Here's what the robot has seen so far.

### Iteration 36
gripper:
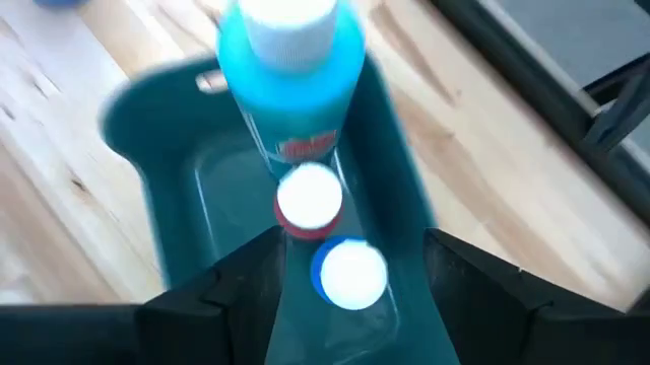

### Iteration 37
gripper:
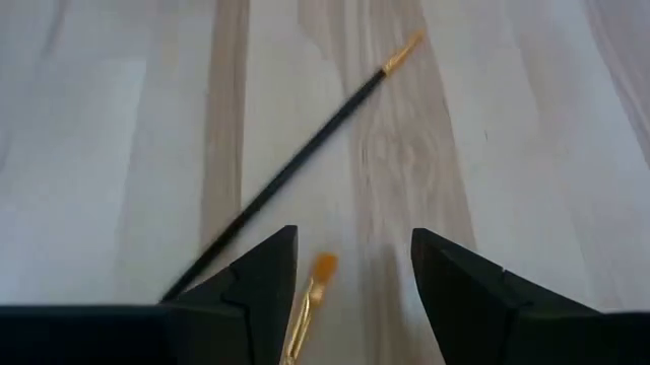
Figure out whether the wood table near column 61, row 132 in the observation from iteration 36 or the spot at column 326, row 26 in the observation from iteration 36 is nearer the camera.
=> spot at column 326, row 26 in the observation from iteration 36
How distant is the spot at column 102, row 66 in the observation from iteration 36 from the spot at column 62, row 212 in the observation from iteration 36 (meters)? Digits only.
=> 0.111
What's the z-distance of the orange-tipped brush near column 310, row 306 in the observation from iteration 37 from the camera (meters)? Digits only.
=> 0.114
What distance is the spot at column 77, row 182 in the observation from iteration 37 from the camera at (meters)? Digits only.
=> 0.123
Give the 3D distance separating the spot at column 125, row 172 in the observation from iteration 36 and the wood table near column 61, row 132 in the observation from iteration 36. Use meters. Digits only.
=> 0.056
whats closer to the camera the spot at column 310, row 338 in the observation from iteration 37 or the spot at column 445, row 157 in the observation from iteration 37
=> spot at column 310, row 338 in the observation from iteration 37
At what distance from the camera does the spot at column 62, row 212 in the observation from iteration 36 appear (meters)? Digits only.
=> 0.227
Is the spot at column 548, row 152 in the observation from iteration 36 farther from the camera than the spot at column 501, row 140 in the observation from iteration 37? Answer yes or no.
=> yes
